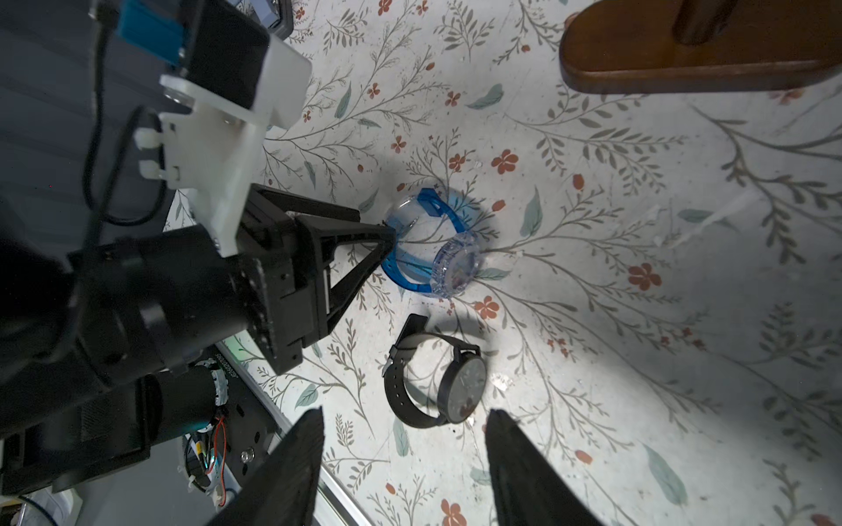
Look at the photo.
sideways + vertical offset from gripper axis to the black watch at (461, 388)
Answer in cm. 3.0 cm right, 5.4 cm down
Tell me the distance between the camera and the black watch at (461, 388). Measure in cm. roughly 17.4 cm
